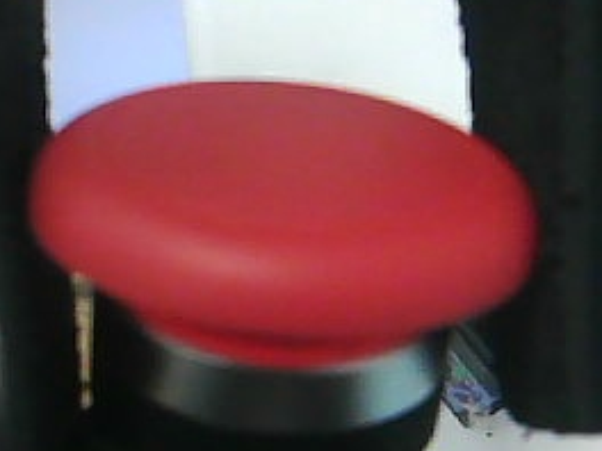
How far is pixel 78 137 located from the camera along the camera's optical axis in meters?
0.091

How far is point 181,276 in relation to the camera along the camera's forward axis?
7.6 centimetres

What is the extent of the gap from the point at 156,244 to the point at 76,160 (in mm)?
13

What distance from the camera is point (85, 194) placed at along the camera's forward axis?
0.270ft

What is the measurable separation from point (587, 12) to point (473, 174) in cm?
1.4

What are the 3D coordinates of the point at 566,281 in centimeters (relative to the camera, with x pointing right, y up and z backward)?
(2.1, -0.4, -8.9)

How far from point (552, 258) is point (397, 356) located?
15 millimetres

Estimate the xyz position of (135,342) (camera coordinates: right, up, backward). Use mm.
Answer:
(-13, -9, -84)

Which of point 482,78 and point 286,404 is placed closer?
point 286,404

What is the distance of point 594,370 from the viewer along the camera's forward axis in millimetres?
89

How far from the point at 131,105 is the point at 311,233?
28 millimetres

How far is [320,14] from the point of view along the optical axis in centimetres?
54.3

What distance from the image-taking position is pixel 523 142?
0.094 metres

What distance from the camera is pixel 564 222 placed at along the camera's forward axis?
0.088m

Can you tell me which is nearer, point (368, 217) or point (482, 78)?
point (368, 217)

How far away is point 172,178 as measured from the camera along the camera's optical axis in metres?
0.084

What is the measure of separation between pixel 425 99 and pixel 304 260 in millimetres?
461

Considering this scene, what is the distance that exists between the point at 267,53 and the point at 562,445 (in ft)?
0.709

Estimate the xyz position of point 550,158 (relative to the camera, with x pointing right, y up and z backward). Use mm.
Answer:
(19, 5, -89)

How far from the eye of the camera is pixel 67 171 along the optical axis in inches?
3.36
